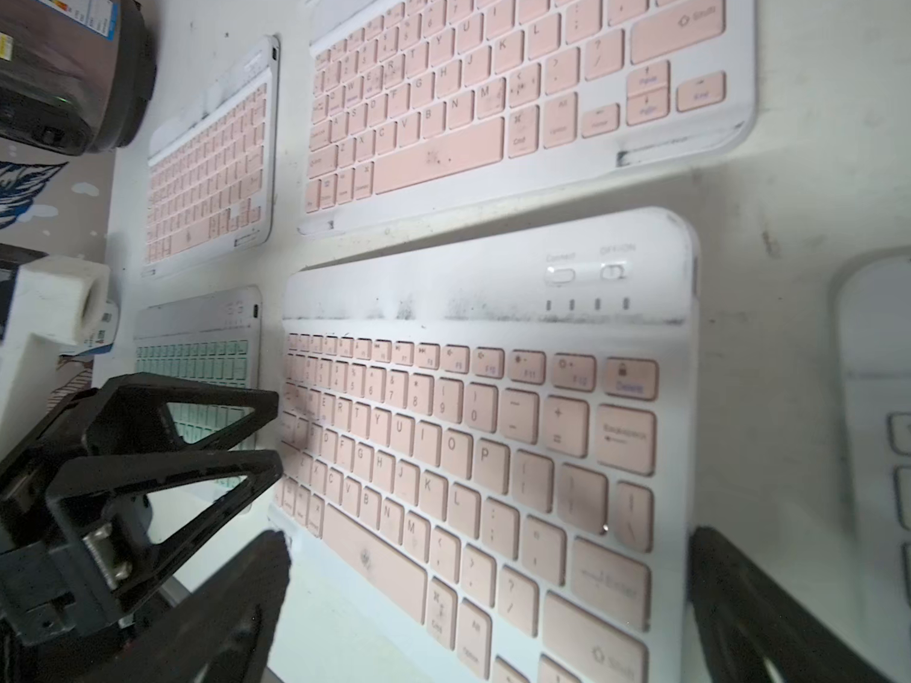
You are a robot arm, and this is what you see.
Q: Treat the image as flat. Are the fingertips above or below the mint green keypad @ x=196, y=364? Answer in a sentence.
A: In the image, the fingertips are below the mint green keypad @ x=196, y=364.
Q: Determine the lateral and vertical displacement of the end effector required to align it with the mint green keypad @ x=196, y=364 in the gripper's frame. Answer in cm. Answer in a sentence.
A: Aligning the claw with the mint green keypad @ x=196, y=364 in the gripper's frame takes 24.1 cm left and 9.2 cm down.
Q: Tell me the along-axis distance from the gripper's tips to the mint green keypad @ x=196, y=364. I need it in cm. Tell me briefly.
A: 22.0 cm along the approach axis.
